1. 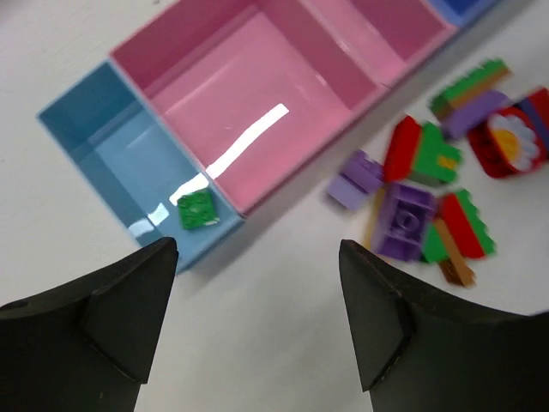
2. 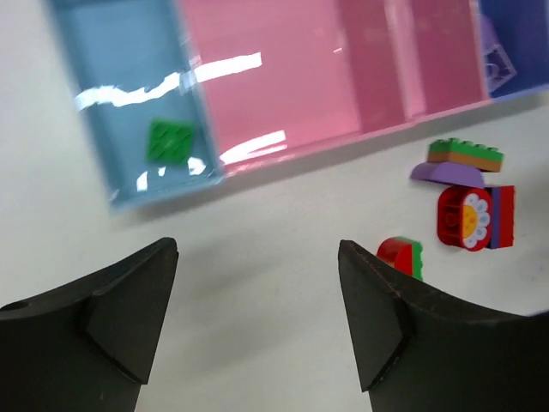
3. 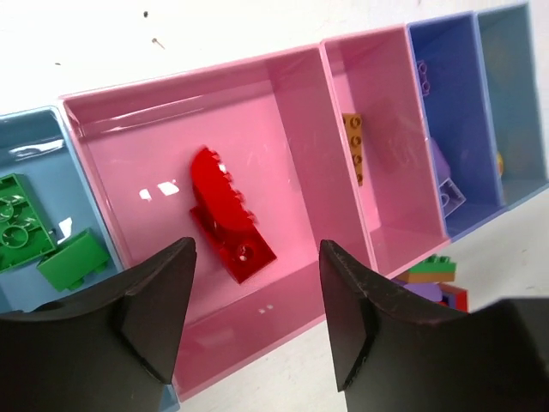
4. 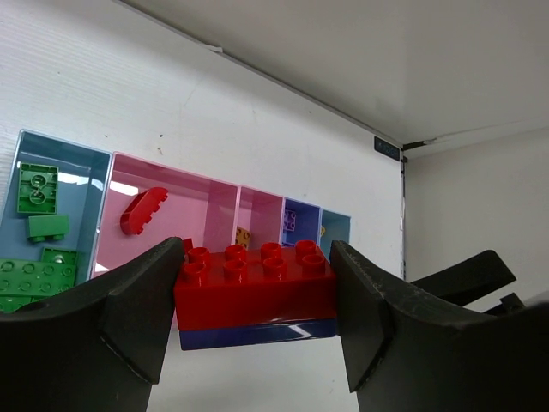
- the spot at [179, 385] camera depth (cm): 42
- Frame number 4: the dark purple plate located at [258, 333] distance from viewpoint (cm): 14
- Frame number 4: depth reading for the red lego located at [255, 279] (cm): 13
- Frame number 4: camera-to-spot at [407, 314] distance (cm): 7
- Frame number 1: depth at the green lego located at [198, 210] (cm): 31
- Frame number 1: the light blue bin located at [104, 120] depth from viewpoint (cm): 32
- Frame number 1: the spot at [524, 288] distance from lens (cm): 32
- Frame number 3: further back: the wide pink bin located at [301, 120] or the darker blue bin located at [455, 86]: darker blue bin
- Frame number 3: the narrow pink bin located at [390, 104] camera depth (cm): 27
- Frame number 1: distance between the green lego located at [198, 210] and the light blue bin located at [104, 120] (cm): 13
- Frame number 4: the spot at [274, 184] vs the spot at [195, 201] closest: spot at [195, 201]
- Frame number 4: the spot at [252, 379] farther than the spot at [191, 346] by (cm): 35
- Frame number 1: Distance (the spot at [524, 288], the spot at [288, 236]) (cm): 23
